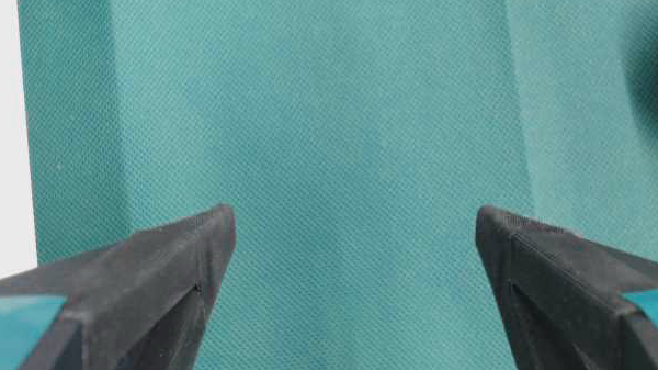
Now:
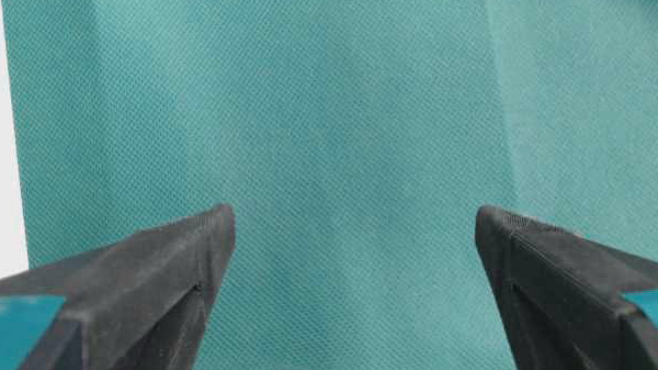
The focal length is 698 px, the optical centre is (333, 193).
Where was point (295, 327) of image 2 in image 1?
out of view
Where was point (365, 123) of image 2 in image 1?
[404, 315]
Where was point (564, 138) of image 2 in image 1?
hidden
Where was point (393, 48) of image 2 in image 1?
[434, 236]
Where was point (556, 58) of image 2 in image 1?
hidden
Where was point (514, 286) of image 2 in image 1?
on the gripper
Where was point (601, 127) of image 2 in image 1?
hidden
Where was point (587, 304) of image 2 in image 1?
on the gripper
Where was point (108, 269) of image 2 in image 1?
on the gripper
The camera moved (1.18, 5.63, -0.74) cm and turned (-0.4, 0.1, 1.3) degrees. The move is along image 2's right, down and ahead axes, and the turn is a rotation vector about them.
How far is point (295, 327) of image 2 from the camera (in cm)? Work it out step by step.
Same point in image 1: out of view, so can't triangulate
Depth ≈ 21.1 cm
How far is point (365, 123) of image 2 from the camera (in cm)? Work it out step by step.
Same point in image 1: (404, 315)
Lens distortion: small
Corrected for the turn = (404, 315) rotated by (0.4, -0.1, -1.3) degrees = (405, 308)
Shift in y = 308 - 123 = 185 px
Pixels from centre = 308 - 193 = 115 px
Depth = (focal length * move down - pixels from centre * move ahead) / shift = (698 * 5.63 - 115 * (-0.74)) / 185 = (3929.74 - (-85.1)) / 185 = 4014.84 / 185 = 21.7 cm
